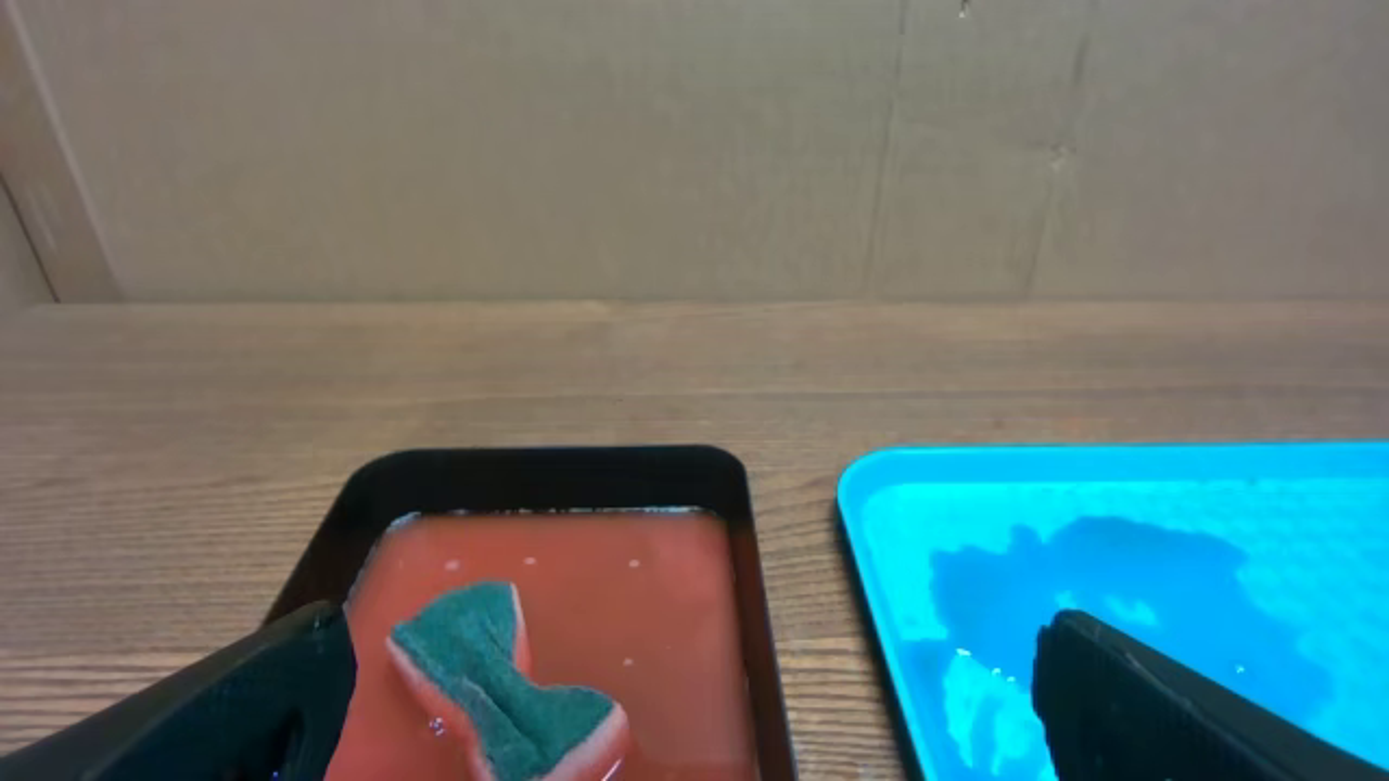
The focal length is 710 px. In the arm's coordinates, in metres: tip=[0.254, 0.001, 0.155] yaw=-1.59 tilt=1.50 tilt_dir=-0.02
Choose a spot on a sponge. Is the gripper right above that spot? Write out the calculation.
Sponge: pixel (537, 734)
Where the gripper would land: below the picture
Error right in the picture ~ -0.048 m
Error up in the picture ~ 0.075 m
Picture right, in the arm's axes = (cos(yaw), sin(yaw)) = (cos(-1.59), sin(-1.59)) = (-0.019, -1.000)
Picture up, in the arm's axes = (-sin(yaw), cos(yaw)) = (1.000, -0.019)
Move = error right * picture right + error up * picture up = -0.048 * (-0.019, -1.000) + 0.075 * (1.000, -0.019) = (0.076, 0.047) m
Target = tip + move = (0.254, 0.001) + (0.076, 0.047) = (0.330, 0.048) m
Length of the move = sqrt(0.076**2 + 0.047**2) = 0.089 m
Lined up (within 0.02 m)? 0.089 >= 0.02, so no
